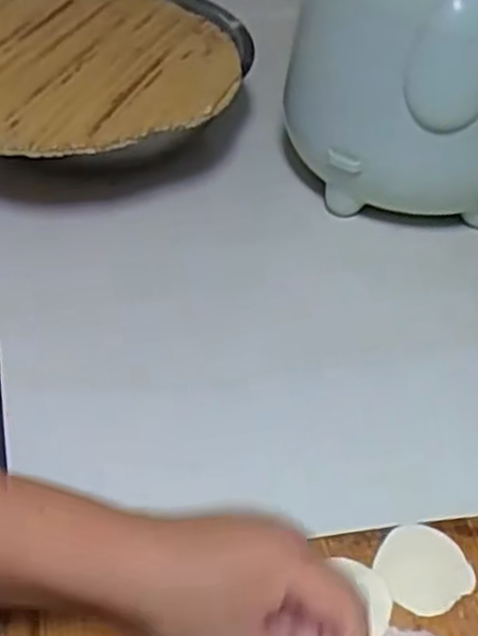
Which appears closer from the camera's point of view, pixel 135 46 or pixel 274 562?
pixel 274 562

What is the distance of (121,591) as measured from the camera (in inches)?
12.30

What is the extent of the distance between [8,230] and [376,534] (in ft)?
1.45

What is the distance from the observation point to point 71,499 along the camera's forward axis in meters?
0.34

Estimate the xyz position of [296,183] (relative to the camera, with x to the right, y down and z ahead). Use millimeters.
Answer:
(58, -133, 796)

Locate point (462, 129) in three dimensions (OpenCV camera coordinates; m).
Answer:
(0.182, -0.151, 0.652)

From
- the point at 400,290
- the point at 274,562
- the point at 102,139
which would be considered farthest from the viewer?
the point at 400,290

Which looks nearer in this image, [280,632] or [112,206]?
[280,632]

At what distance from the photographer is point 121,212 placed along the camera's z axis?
73.9 cm

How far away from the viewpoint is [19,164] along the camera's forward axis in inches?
29.68

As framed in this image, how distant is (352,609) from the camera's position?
1.037 feet

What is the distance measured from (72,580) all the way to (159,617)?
4.0 centimetres

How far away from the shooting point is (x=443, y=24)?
61.8 cm

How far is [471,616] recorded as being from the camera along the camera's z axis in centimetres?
42.4

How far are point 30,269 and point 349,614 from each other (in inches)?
17.77

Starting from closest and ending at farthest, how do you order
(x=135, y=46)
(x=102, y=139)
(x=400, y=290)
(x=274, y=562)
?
(x=274, y=562) → (x=102, y=139) → (x=400, y=290) → (x=135, y=46)

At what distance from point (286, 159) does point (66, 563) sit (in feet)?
1.92

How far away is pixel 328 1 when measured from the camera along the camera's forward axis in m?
0.71

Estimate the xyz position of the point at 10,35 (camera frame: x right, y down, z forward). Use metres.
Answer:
(-0.212, -0.258, 0.743)

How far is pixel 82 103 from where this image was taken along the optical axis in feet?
2.22

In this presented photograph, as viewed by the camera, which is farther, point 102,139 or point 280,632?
point 102,139

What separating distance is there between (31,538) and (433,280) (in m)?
0.48

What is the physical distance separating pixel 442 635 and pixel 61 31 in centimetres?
65.1
